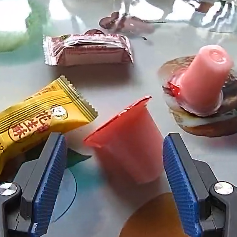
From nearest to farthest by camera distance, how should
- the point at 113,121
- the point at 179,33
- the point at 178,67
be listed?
1. the point at 113,121
2. the point at 178,67
3. the point at 179,33

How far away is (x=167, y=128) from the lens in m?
0.180

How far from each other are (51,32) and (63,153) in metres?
0.134

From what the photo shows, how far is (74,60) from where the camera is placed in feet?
0.612

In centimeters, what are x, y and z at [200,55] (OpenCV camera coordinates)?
(5.8, -4.3, 16.8)

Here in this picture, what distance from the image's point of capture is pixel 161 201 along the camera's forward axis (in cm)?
15.1

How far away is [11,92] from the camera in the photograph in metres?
0.171

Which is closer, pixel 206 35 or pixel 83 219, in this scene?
pixel 83 219

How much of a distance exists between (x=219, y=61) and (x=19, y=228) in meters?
0.158

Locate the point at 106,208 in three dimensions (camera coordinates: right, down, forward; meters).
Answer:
(-0.006, 0.053, 0.144)

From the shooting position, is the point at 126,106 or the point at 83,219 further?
the point at 126,106

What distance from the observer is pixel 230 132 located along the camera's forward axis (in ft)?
0.611

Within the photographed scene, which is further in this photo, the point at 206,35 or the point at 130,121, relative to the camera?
the point at 206,35

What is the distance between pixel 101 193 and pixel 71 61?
0.099 m

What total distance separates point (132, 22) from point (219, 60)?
102 mm

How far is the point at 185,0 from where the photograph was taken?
274 millimetres

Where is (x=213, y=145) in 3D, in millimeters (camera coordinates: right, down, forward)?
(69, 21, 179)

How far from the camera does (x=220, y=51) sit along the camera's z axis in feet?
0.561

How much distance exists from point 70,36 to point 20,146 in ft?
0.305

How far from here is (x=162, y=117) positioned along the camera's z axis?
184mm

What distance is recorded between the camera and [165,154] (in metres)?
0.118

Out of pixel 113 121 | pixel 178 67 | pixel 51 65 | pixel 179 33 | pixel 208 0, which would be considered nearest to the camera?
pixel 113 121
